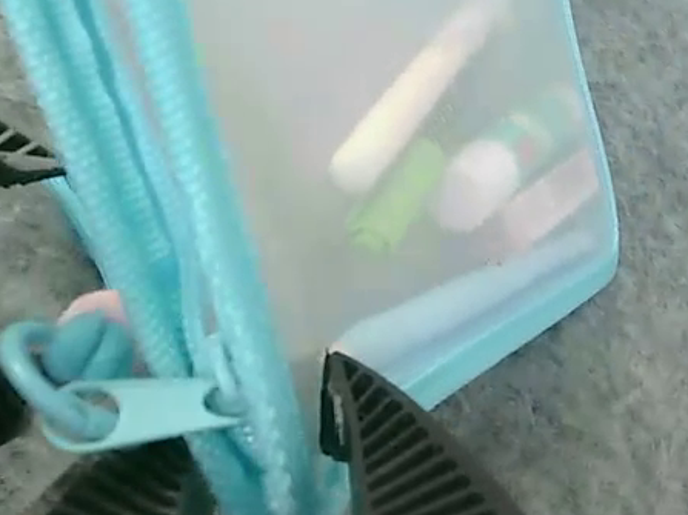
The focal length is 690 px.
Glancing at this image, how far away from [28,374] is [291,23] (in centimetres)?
12.1

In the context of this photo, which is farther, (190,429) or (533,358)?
(533,358)

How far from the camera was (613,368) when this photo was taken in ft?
0.805

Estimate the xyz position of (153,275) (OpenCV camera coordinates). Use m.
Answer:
(-0.026, 0.003, 0.095)

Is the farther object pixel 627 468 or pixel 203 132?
pixel 627 468

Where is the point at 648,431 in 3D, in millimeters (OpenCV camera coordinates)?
(105, 60, 241)

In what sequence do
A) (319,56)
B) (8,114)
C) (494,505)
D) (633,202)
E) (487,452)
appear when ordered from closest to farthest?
(494,505), (8,114), (319,56), (487,452), (633,202)

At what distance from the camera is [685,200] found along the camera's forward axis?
10.96 inches

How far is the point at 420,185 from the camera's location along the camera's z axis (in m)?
0.205

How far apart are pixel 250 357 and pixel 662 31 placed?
0.927 feet

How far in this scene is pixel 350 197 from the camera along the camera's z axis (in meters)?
0.186

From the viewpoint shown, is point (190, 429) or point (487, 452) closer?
point (190, 429)

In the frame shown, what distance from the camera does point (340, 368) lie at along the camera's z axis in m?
0.119

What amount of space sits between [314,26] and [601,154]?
138 millimetres

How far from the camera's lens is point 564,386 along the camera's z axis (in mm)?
238

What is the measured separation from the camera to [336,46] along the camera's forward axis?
0.189 meters

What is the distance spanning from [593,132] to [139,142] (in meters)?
0.223

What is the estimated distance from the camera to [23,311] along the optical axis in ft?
0.663

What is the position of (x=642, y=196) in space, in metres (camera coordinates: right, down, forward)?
(0.116, -0.024, 0.273)

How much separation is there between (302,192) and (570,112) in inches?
5.38

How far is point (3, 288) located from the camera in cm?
20.3

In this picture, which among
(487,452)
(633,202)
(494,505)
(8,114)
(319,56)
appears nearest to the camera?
(494,505)

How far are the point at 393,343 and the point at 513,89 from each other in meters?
0.109
